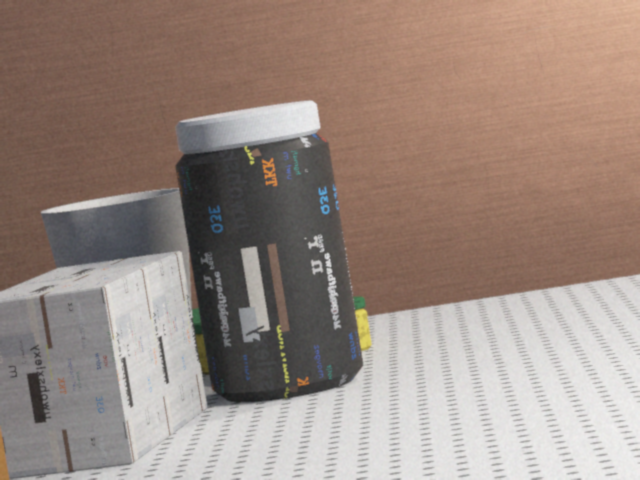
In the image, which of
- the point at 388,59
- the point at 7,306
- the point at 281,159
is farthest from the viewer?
the point at 388,59

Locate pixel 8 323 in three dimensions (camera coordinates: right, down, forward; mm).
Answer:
(-130, 35, 1012)

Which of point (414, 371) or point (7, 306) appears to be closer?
point (7, 306)

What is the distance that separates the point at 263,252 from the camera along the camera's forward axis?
111.2cm

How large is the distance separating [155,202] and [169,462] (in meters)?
0.210

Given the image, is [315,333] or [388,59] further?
[388,59]

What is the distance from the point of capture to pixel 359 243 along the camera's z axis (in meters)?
1.680

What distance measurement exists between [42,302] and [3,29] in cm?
69.5

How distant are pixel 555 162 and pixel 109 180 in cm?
30.8

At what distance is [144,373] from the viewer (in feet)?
3.416

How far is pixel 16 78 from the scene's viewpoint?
5.500ft

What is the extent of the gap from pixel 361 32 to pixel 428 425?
0.712m

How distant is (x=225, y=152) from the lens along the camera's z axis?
1113 mm

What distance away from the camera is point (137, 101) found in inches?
65.96

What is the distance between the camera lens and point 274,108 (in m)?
1.115

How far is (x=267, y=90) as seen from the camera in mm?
1672

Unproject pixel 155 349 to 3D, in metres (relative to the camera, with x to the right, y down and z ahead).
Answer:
(-0.072, 0.048, 1.062)
